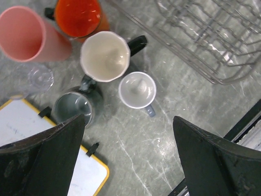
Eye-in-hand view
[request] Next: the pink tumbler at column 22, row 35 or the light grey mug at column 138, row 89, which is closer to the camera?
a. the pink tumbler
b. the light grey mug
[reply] a. the pink tumbler
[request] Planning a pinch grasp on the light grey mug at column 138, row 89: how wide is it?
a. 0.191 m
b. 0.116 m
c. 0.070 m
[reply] c. 0.070 m
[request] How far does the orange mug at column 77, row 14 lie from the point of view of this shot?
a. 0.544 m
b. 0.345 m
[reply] b. 0.345 m
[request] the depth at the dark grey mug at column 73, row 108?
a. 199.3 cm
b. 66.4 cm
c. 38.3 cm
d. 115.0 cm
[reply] c. 38.3 cm
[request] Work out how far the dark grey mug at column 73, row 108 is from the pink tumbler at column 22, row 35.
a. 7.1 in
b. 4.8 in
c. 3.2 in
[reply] a. 7.1 in
